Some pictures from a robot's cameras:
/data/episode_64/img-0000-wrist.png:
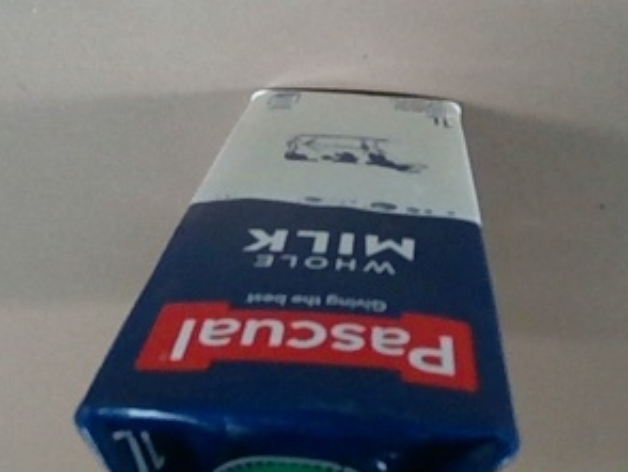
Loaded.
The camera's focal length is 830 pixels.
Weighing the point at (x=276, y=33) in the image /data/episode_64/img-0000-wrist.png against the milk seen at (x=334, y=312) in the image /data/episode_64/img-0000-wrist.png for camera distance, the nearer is the milk seen at (x=334, y=312) in the image /data/episode_64/img-0000-wrist.png.
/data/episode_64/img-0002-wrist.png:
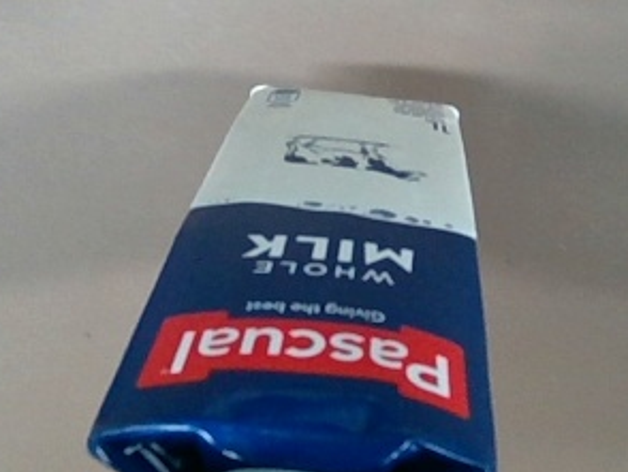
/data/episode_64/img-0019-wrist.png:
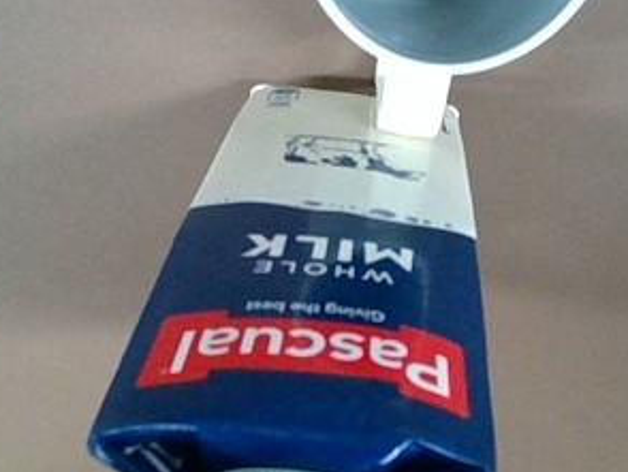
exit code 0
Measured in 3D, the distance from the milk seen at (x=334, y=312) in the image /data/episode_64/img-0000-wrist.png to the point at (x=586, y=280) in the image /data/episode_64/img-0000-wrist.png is 199 mm.
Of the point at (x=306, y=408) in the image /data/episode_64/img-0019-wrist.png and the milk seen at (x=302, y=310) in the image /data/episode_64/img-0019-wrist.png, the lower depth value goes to the point at (x=306, y=408) in the image /data/episode_64/img-0019-wrist.png.
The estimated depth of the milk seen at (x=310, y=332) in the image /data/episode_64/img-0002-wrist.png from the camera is 141 mm.
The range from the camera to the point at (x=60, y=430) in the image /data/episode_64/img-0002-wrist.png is 443 mm.
